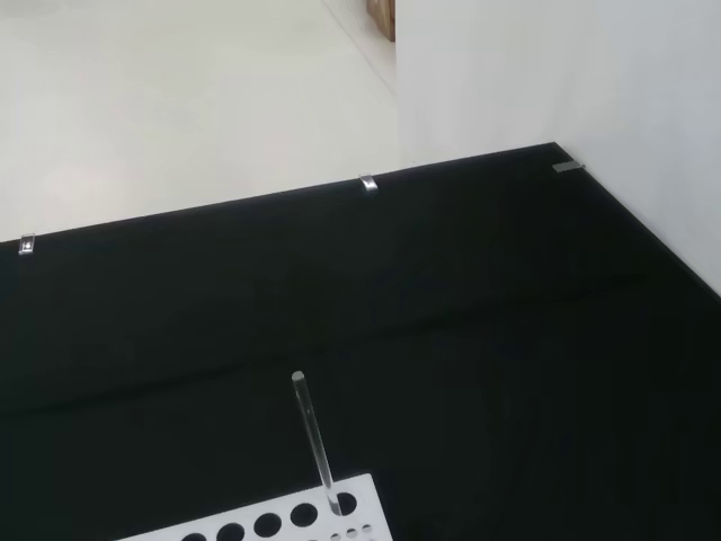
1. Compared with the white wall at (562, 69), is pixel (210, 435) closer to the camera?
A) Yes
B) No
A
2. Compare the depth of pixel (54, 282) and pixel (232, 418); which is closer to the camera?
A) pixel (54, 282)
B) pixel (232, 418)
B
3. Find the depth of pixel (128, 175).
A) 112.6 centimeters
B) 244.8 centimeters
B
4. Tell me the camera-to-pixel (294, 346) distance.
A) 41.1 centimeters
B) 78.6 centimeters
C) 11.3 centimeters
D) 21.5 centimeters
B
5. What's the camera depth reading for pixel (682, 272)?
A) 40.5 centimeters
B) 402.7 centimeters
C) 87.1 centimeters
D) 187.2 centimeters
C
